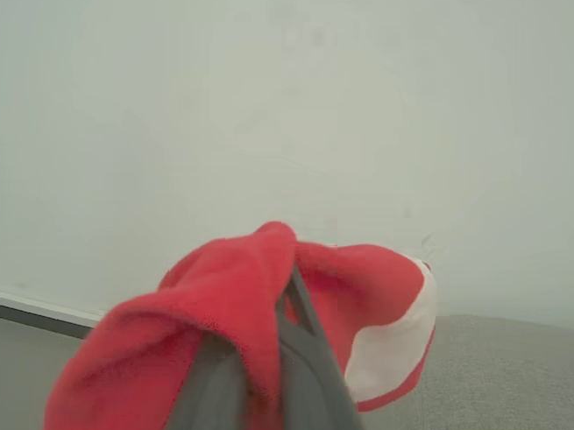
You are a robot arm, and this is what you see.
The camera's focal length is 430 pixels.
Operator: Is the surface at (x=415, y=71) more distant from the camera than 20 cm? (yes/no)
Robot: yes
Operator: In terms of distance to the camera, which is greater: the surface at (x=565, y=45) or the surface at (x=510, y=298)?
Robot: The surface at (x=510, y=298), I'd say.
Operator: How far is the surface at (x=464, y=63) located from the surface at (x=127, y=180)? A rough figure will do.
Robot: Around 50 cm, point to point.
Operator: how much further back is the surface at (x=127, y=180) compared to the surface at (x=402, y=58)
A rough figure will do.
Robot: I'd say 15 cm.
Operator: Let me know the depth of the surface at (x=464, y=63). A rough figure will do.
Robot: Roughly 51 cm from the viewpoint.
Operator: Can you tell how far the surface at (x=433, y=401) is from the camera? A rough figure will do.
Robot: The surface at (x=433, y=401) sits about 37 cm away.
